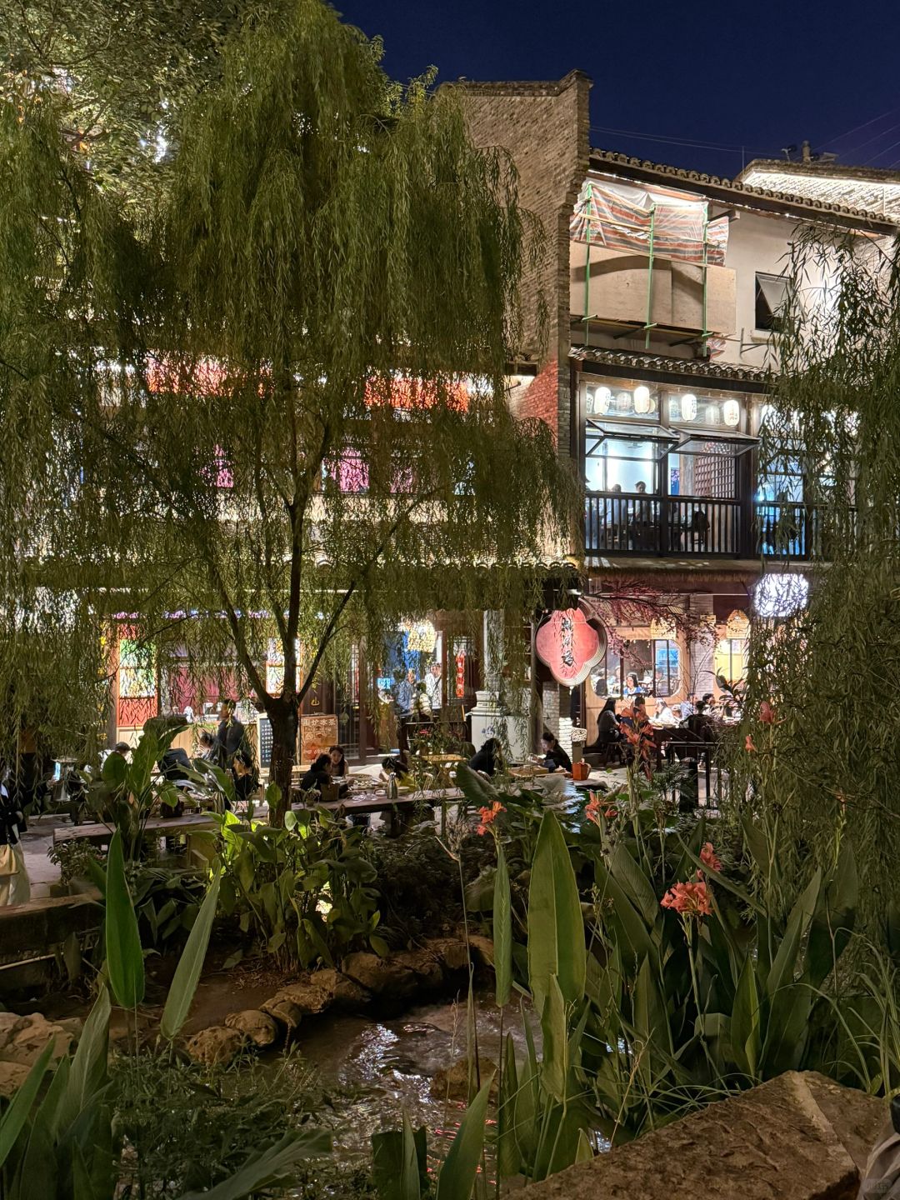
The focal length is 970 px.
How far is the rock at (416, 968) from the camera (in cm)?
638.3
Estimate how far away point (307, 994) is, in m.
5.828
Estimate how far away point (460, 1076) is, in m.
4.758
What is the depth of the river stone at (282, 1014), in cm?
557.4
